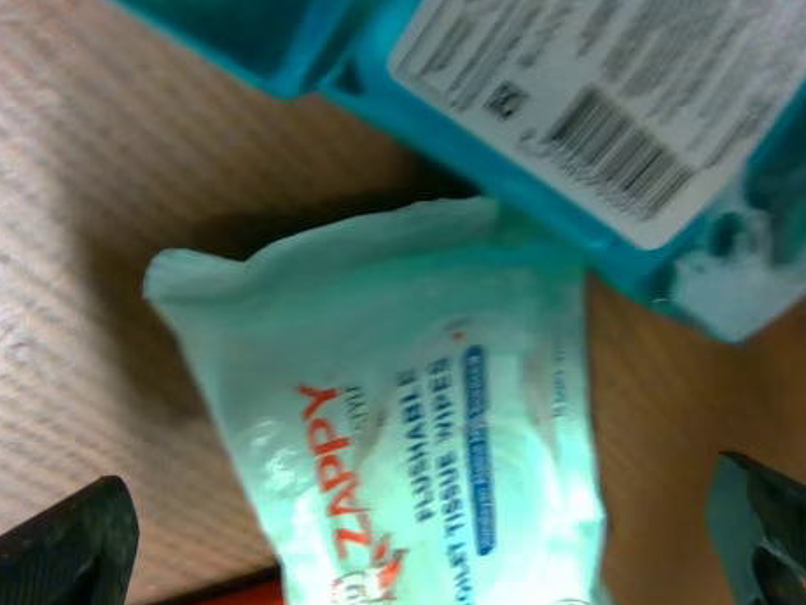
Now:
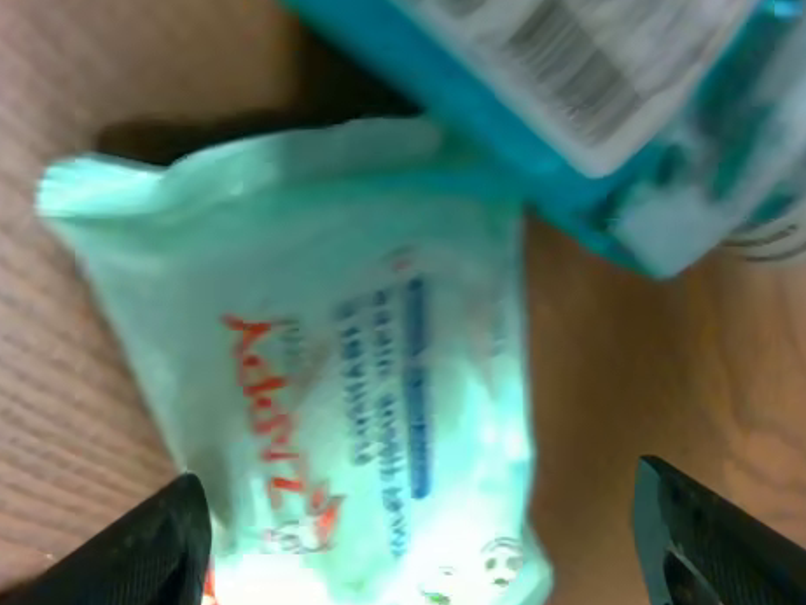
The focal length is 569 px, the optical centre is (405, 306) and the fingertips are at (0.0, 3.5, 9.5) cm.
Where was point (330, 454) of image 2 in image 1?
[392, 510]
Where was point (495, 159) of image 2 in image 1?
[555, 230]
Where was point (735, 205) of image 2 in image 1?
[805, 269]
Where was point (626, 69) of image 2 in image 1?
[673, 147]
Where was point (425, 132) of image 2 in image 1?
[484, 208]
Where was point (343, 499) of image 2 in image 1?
[406, 552]
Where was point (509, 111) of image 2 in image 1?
[557, 194]
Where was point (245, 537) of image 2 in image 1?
[313, 586]
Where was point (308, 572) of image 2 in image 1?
out of view
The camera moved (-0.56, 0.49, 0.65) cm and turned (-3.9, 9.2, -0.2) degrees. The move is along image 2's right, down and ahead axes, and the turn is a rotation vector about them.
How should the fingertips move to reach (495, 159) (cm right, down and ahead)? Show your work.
Same point in image 1: (555, 230)
Lens distortion: small
Without the rotation = (555, 230) rotated by (3.9, -9.2, 0.2) degrees = (462, 193)
Parallax in y = 193 - 159 = 34 px
Pixels from centre = 193 - 306 = -113 px
Depth = (focal length · move down - pixels from centre · move ahead) / parallax = (569 · 0.49 - (-113) · 0.65) / 34 = (278.81 - (-73.45)) / 34 = 352.26 / 34 = 10.4 cm
Right of the camera = (x - centre x) · depth / focal length = (495 - 405) · 10.4 / 569 = 1.6 cm
Down from the camera = (y - centre y) · depth / focal length = (159 - 306) · 10.4 / 569 = -2.7 cm
Offset = (right, down, depth) - fingertips = (1.6, -2.7, 10.4) - (0.0, 3.5, 9.5) = (1.6, -6.2, 0.9) cm
Between the fingers? no
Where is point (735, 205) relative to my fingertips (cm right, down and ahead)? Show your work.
Same point in image 1: (805, 269)
Lens distortion: small
Without the rotation = (805, 269) rotated by (3.9, -9.2, 0.2) degrees = (683, 236)
Parallax in x = 683 - 735 = -52 px
Pixels from centre = 683 - 405 = 278 px
Depth = (focal length · move right - pixels from centre · move ahead) / parallax = (569 · (-0.56) - 278 · 0.65) / (-52) = (-318.64 - 180.7) / (-52) = -499.34 / (-52) = 9.6 cm
Right of the camera = (x - centre x) · depth / focal length = (735 - 405) · 9.6 / 569 = 5.6 cm
Down from the camera = (y - centre y) · depth / focal length = (205 - 306) · 9.6 / 569 = -1.7 cm
Offset = (right, down, depth) - fingertips = (5.6, -1.7, 9.6) - (0.0, 3.5, 9.5) = (5.6, -5.2, 0.1) cm
Between the fingers? no
